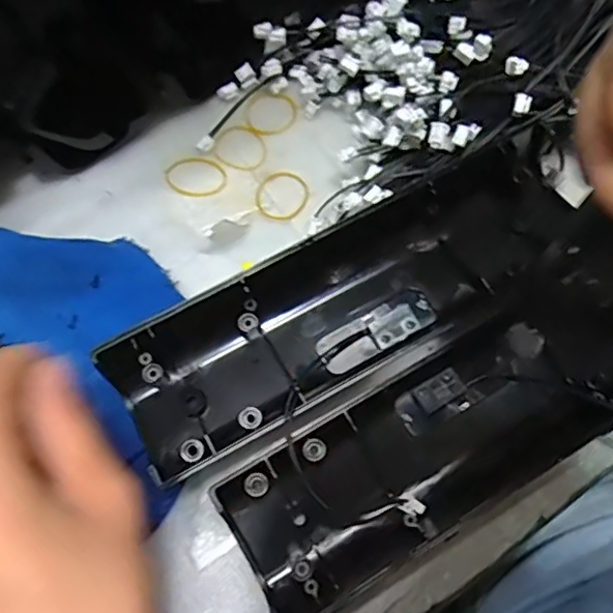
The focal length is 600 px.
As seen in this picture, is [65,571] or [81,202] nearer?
[65,571]

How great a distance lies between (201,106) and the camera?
0.358 m

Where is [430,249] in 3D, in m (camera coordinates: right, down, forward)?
(0.065, -0.030, 0.315)

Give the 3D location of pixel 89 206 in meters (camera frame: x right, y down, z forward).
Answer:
(-0.119, -0.055, 0.330)

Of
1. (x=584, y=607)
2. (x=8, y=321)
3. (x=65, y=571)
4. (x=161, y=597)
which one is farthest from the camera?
(x=584, y=607)

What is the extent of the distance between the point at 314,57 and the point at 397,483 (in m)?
0.240

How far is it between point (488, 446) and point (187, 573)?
0.488 ft

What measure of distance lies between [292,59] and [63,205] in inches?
6.20

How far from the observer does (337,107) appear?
354 mm

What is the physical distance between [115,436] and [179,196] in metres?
0.135

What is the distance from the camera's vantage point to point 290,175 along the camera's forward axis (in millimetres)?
341

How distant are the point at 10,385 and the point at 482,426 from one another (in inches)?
8.06

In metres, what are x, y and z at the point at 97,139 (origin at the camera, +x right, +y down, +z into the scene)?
(-0.112, -0.090, 0.324)

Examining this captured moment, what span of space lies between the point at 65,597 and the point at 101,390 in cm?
13.1

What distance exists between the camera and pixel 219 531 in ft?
0.896

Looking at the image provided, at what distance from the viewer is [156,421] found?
286 mm

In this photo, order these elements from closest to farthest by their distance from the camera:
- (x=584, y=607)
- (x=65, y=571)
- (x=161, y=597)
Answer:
(x=65, y=571) → (x=161, y=597) → (x=584, y=607)

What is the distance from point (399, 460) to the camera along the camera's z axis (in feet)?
0.926

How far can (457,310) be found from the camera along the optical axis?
303 mm

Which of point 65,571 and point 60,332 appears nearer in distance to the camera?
point 65,571

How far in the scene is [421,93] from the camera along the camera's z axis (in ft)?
1.000

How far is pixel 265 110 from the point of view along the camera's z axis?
0.354 meters

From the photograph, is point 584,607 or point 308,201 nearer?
point 308,201
